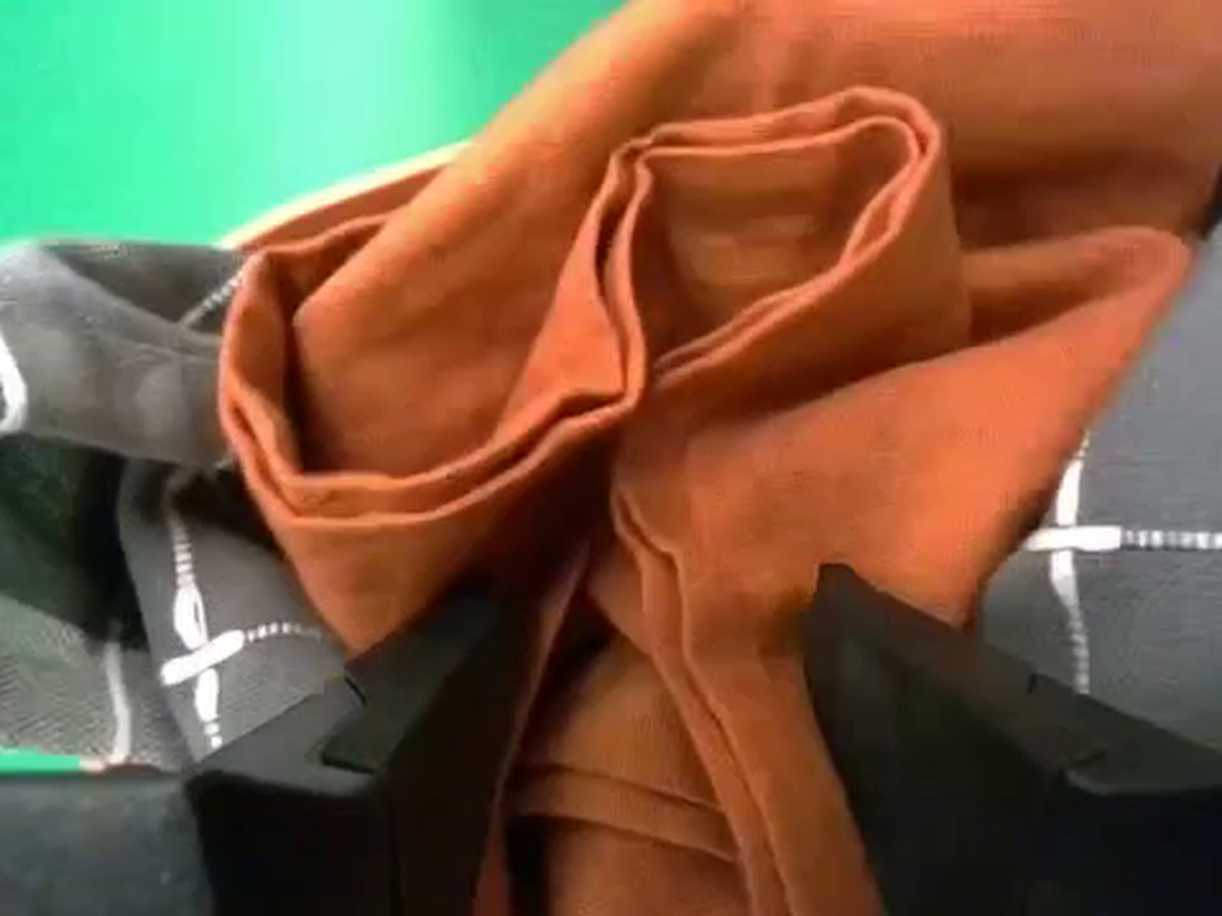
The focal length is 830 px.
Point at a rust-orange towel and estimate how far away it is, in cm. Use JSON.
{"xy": [718, 345], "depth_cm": 10.3}
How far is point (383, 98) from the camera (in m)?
0.280
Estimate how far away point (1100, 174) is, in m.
0.120
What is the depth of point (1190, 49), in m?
0.111
